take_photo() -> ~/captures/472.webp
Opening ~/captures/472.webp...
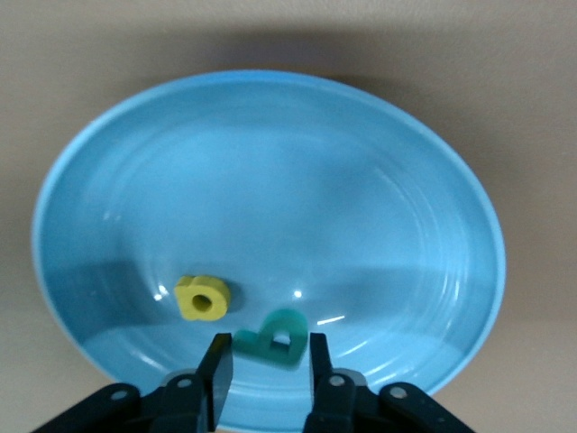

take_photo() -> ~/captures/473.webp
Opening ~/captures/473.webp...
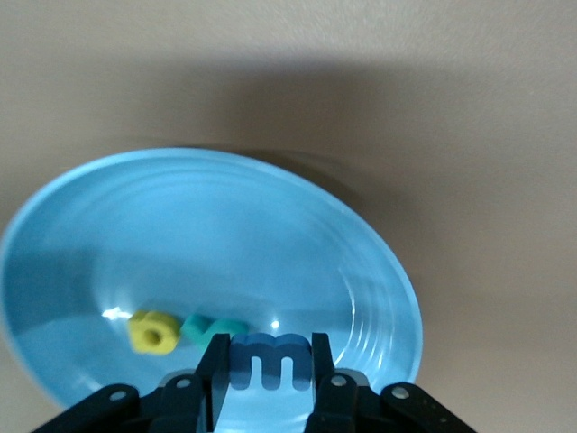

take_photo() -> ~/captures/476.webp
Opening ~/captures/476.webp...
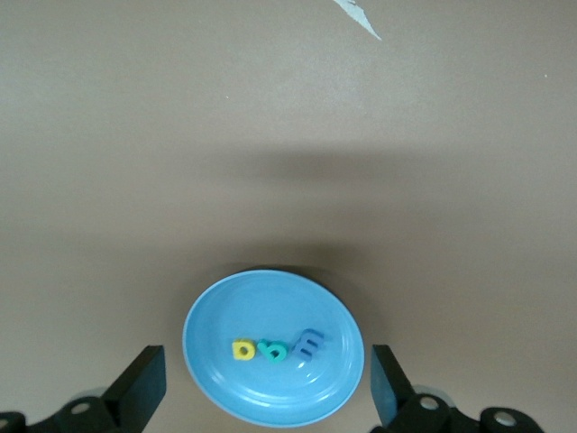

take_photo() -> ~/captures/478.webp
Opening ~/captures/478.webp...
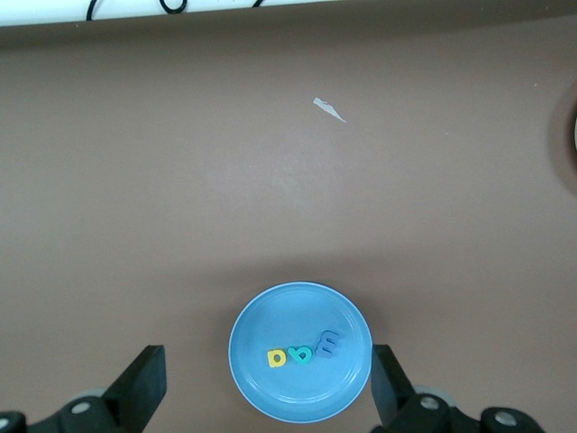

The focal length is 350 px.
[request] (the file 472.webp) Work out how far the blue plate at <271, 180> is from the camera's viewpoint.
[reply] around 14.5 centimeters
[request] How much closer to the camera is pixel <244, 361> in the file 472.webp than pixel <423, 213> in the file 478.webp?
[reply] 29.4 centimeters
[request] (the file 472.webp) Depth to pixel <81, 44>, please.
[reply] around 12.4 centimeters
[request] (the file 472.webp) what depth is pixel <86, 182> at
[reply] around 13.6 centimeters
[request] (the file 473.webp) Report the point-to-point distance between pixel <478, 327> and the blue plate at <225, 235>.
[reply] around 14.0 centimeters
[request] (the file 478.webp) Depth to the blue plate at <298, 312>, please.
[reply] around 49.4 centimeters
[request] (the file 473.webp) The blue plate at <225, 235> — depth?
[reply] around 16.1 centimeters
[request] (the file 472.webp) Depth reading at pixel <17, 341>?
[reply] around 20.9 centimeters
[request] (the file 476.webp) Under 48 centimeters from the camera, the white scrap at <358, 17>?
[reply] yes
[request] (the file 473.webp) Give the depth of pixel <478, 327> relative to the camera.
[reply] around 18.4 centimeters
